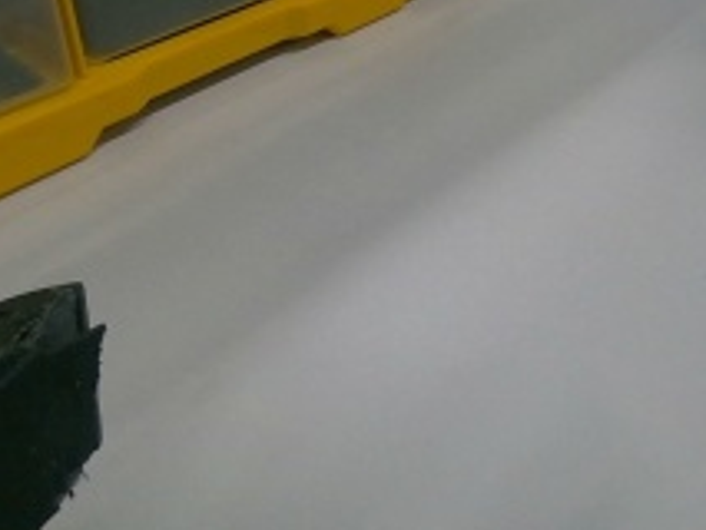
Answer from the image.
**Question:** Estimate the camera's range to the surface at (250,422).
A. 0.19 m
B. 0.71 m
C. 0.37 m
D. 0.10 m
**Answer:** A

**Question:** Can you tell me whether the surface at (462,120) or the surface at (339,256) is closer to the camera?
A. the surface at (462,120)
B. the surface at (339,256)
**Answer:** B

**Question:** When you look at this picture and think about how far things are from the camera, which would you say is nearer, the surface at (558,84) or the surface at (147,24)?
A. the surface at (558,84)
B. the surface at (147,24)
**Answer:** B

